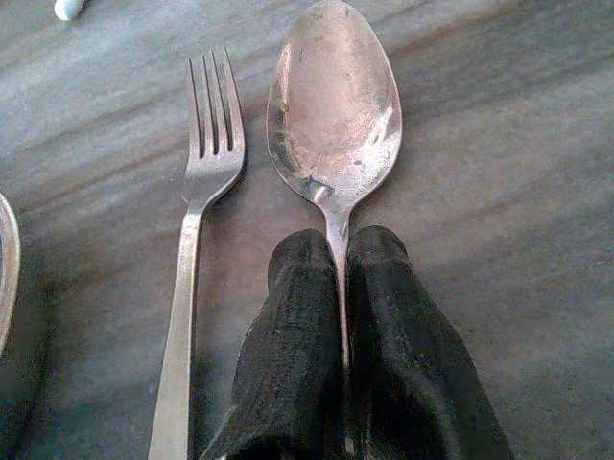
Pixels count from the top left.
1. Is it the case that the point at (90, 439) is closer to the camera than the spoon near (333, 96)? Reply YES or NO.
YES
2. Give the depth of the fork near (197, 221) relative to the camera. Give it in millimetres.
110 millimetres
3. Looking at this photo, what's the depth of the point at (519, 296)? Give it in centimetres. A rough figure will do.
8 centimetres
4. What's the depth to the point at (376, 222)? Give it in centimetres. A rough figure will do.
10 centimetres
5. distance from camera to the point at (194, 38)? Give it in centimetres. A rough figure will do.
17 centimetres
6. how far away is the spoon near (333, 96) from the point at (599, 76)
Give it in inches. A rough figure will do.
3 inches
